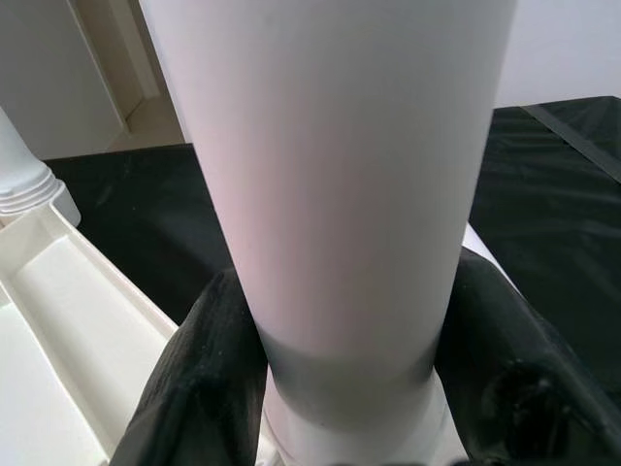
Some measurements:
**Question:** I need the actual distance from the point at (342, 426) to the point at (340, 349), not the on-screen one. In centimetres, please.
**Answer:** 2.5

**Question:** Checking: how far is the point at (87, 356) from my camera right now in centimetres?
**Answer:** 25.2

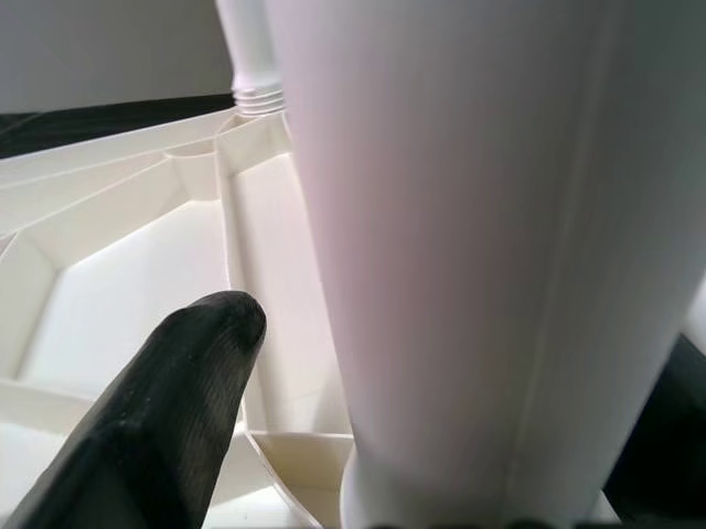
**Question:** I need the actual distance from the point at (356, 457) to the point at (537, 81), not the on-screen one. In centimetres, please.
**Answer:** 6.5

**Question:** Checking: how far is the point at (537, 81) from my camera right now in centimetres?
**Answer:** 4.1

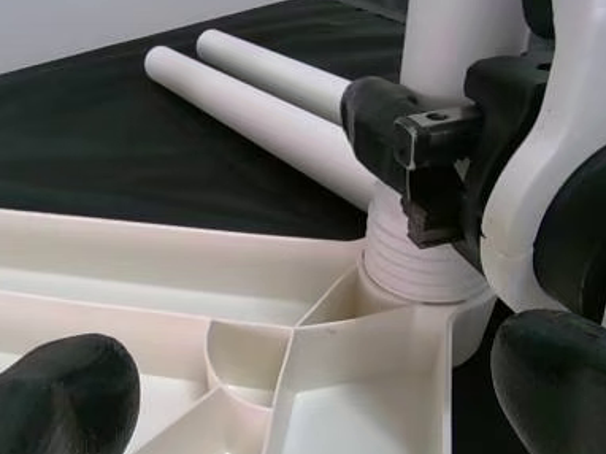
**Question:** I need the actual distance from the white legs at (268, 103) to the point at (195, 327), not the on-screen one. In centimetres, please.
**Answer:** 17.5

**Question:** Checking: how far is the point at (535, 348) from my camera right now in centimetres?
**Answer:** 9.3

